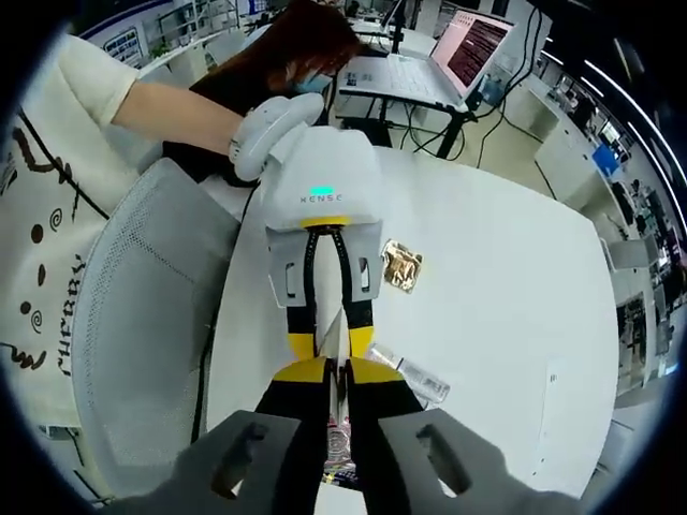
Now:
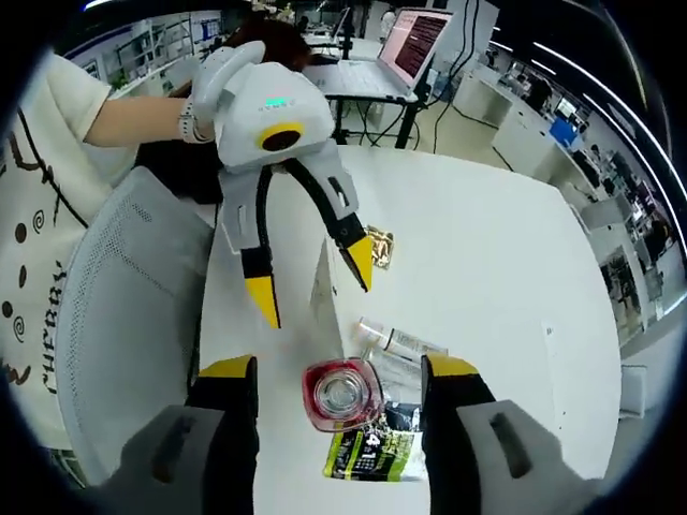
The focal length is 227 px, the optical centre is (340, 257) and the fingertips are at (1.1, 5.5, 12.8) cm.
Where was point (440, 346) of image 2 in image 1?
[444, 381]
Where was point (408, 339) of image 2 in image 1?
[414, 370]
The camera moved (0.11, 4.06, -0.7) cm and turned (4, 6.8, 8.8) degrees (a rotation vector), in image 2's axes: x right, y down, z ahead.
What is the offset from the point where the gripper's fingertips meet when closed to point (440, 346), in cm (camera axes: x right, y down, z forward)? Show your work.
In image 1: (444, 381)
Lens distortion: too large to triangulate
Depth ≈ 26.9 cm
Right of the camera ≈ 13.6 cm
Down from the camera ≈ 12.0 cm
From the fingertips = (right, down, depth) − fingertips = (13.6, 12.0, 26.9) − (1.1, 5.5, 12.8) = (12.5, 6.5, 14.1) cm
Between the fingers? no
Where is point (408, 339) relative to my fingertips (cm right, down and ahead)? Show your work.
In image 1: (414, 370)
Lens distortion: too large to triangulate
Depth ≈ 24.4 cm
Right of the camera ≈ 7.9 cm
Down from the camera ≈ 9.6 cm
From the fingertips = (right, down, depth) − fingertips = (7.9, 9.6, 24.4) − (1.1, 5.5, 12.8) = (6.8, 4.1, 11.6) cm
Between the fingers? no
